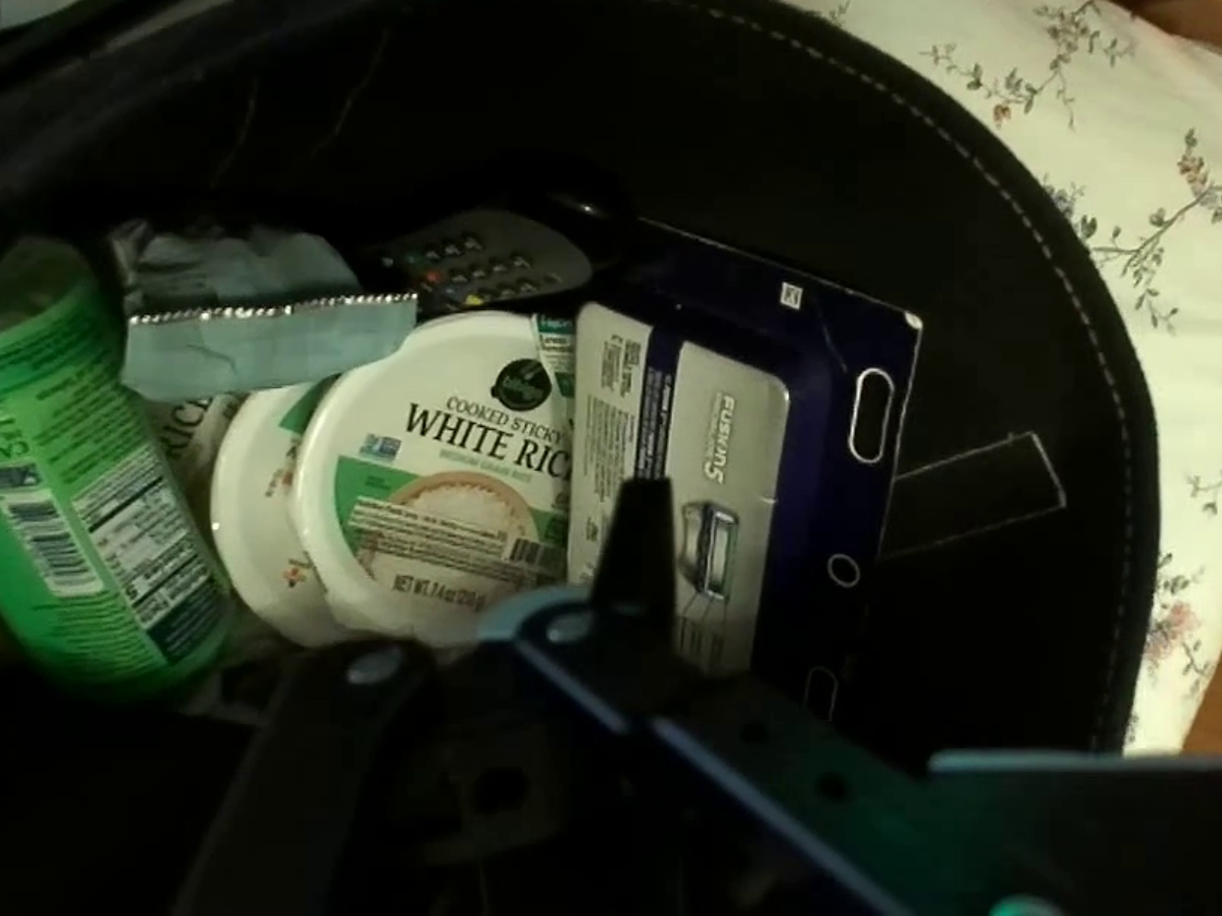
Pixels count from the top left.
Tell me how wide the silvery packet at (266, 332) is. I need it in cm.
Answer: 5.4
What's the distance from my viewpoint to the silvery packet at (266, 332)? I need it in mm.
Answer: 344
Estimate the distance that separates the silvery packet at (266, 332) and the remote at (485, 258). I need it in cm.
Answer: 7.1
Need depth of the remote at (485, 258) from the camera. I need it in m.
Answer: 0.365
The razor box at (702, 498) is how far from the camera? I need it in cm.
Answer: 36.0
